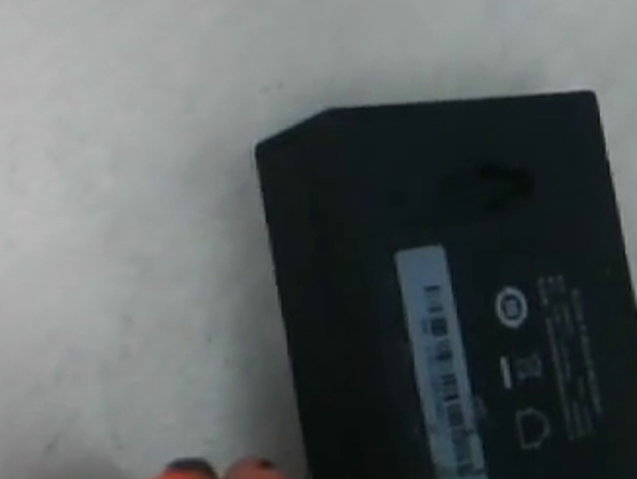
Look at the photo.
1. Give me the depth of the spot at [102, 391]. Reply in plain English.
Estimated at 0.136 m.
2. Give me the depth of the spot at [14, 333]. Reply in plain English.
Estimated at 0.133 m.
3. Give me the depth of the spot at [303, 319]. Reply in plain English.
Estimated at 0.145 m.
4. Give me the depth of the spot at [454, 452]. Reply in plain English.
Estimated at 0.137 m.
